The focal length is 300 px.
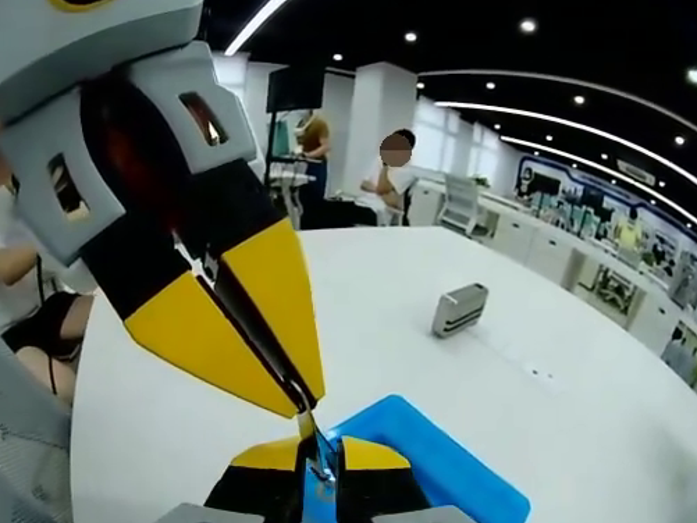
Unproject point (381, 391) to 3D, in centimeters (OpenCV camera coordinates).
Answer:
(4.1, 14.7, 31.2)

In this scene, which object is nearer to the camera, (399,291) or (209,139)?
(209,139)

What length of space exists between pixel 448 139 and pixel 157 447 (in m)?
5.625

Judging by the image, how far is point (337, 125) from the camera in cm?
420.2

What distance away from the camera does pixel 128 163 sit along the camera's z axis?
6.3 centimetres

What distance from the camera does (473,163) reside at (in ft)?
17.115

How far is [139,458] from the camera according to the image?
0.167m

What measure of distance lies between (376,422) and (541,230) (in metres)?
2.407

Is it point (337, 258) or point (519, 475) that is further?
point (337, 258)

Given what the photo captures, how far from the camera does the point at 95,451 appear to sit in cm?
15.1

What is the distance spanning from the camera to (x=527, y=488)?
0.189m

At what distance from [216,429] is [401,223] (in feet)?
7.055

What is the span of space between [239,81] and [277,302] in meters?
4.451

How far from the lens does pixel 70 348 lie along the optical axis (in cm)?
47.9

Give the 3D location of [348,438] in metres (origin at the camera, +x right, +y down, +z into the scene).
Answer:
(0.001, 0.061, 0.089)

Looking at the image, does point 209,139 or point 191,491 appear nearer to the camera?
point 209,139

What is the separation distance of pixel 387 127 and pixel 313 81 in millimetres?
2042

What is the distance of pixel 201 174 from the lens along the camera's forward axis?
0.067m

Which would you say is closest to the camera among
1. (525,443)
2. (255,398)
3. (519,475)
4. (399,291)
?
(255,398)

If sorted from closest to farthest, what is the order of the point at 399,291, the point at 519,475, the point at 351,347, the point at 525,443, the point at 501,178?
the point at 519,475
the point at 525,443
the point at 351,347
the point at 399,291
the point at 501,178

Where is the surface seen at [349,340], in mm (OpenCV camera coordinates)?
(3, 108, 395)

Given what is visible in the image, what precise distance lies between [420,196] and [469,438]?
117.44 inches

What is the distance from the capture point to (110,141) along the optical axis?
5.9 centimetres
